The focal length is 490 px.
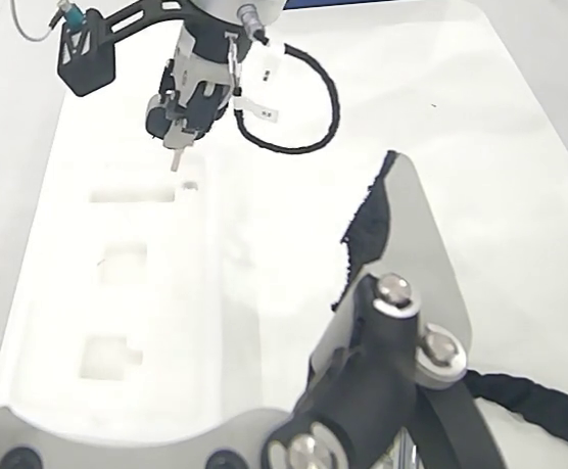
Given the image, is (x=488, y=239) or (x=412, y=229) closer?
(x=412, y=229)

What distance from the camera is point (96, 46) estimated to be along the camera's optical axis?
30.2 cm

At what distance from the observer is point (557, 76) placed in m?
1.525

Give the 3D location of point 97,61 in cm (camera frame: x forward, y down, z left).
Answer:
(30.7, -11.6, 12.3)

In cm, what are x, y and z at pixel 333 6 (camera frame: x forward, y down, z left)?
(74.9, -34.3, -8.4)

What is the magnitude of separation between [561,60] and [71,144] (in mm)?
1471

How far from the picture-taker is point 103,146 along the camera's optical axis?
1.849 ft

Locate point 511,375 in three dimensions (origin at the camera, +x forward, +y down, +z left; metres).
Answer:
(0.473, 0.106, -0.172)

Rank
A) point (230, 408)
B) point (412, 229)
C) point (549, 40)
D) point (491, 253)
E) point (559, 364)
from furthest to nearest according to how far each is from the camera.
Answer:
point (549, 40)
point (491, 253)
point (559, 364)
point (230, 408)
point (412, 229)

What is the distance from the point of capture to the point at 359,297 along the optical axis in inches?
3.85

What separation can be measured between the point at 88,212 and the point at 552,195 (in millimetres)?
486

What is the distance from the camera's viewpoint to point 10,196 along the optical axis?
121.3cm

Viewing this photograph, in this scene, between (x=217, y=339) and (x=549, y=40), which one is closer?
(x=217, y=339)

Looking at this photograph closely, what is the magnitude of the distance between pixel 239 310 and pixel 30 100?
1247 millimetres

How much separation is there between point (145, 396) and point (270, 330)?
133 mm

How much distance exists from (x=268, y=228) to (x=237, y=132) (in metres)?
0.140

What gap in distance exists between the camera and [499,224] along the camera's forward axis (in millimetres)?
573

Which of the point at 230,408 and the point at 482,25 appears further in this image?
the point at 482,25

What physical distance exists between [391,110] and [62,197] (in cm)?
41.3

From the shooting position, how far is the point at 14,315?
1.456 feet

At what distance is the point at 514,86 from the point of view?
67.3cm

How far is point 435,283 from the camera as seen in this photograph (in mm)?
106

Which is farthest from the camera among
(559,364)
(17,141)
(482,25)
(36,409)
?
(17,141)
